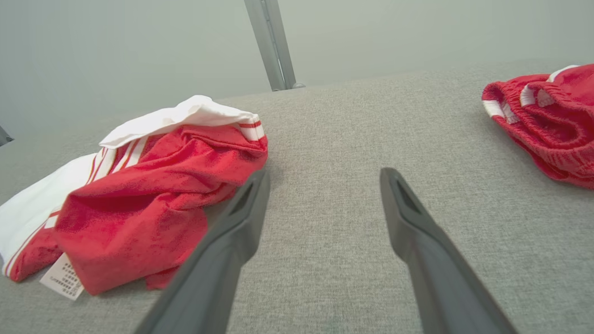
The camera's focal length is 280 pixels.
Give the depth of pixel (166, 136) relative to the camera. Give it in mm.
Around 216 millimeters.
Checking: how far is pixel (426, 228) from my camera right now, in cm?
I'd estimate 8 centimeters.
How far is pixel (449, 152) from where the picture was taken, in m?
Around 0.23 meters.
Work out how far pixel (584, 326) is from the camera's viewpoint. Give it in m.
That's 0.13 meters.
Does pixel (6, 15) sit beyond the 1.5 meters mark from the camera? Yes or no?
no
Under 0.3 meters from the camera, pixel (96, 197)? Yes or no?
yes
